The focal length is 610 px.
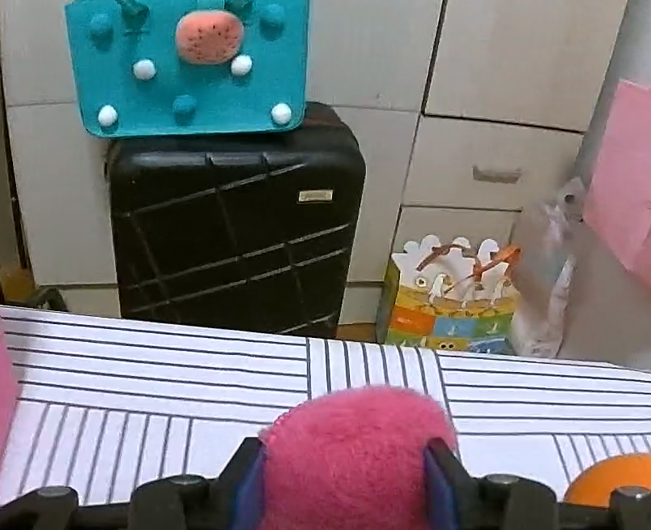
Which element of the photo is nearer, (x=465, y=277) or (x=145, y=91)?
(x=145, y=91)

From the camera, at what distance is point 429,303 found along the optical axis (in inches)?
42.27

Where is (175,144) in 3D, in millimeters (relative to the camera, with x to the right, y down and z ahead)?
(-190, -154, 742)

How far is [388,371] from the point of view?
11.81 inches

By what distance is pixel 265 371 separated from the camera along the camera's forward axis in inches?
11.37

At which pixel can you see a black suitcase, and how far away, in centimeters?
(235,241), 80.5 centimeters

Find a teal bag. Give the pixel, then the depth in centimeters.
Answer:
[190, 55], 66.0 centimeters

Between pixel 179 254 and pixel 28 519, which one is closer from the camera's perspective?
pixel 28 519

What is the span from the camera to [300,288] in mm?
878

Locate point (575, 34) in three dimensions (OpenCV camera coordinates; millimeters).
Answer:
(423, -402, 921)

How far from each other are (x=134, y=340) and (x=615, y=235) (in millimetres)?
757

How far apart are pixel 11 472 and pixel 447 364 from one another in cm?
22.0

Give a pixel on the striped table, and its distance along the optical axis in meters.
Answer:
[170, 412], 0.260 meters

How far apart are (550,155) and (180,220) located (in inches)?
27.26

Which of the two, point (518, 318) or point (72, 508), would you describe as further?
point (518, 318)

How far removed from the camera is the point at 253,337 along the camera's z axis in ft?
1.003

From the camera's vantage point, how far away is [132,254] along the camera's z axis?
31.06 inches

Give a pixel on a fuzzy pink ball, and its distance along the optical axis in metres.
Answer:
(356, 480), 0.131 metres

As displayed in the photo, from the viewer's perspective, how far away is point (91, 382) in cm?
26.6

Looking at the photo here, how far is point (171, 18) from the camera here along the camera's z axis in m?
0.647

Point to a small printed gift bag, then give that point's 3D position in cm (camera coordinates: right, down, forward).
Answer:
[449,302], at (22.3, 6.6, 107.1)

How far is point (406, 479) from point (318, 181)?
66.9cm
